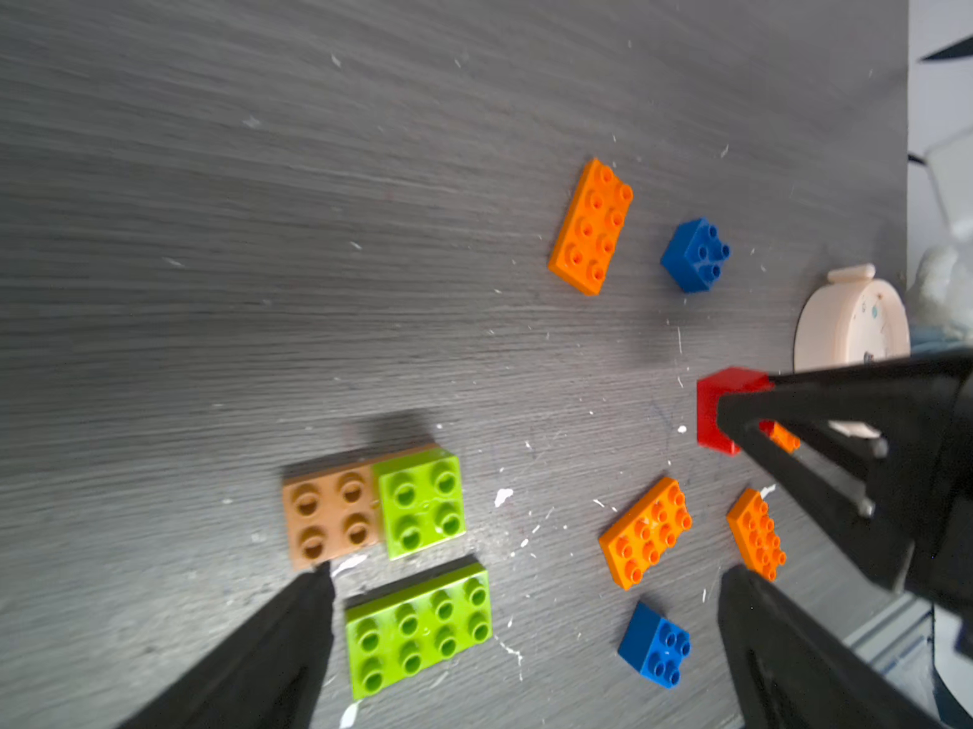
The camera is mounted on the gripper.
Q1. If the hand keeps moving straight where it points, how far until the fingertips are level with the tan square seen at (332, 513)? Answer in a sentence.
A1. To be level with the tan square seen at (332, 513), the gripper must still advance 60 mm.

Q2. Which way must you shift to be aligned with the tan square seen at (332, 513): left or right? Answer in a sentence.
A2. Measured against the claw, the tan square seen at (332, 513) lies left.

